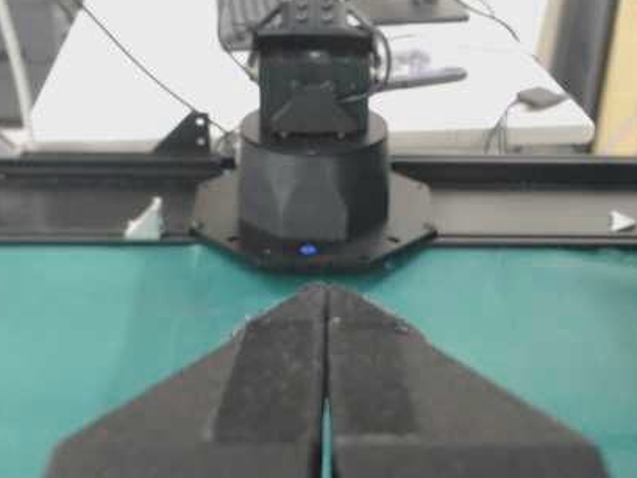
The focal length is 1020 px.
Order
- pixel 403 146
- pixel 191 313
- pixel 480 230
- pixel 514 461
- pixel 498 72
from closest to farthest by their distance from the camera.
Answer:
1. pixel 514 461
2. pixel 191 313
3. pixel 480 230
4. pixel 403 146
5. pixel 498 72

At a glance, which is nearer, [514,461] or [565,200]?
[514,461]

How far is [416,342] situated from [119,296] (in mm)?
631

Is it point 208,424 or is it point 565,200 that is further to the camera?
point 565,200

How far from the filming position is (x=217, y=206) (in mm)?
832

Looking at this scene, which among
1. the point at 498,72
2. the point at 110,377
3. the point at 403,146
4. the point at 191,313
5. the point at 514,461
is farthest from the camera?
the point at 498,72

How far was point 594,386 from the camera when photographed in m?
0.65

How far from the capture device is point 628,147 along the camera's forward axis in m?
2.28

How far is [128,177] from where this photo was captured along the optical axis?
92.2 centimetres

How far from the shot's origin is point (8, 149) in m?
0.99

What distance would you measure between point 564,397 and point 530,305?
113 mm

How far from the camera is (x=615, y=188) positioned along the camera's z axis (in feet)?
3.05

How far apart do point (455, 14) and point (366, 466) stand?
1404 millimetres

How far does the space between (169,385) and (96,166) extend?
838 mm

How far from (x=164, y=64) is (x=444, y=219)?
20.18 inches

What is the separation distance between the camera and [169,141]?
0.97m

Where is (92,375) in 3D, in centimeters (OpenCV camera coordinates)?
(-14.4, 8.7, 64.6)

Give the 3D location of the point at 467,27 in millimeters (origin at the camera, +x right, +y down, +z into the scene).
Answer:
(205, -291, 1410)

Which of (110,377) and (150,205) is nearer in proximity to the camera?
(110,377)

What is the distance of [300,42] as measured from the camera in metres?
0.71

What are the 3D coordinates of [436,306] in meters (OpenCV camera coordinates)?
(0.086, 0.049, 0.735)

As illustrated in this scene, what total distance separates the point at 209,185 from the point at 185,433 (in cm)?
78.1

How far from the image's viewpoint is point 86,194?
2.938 ft
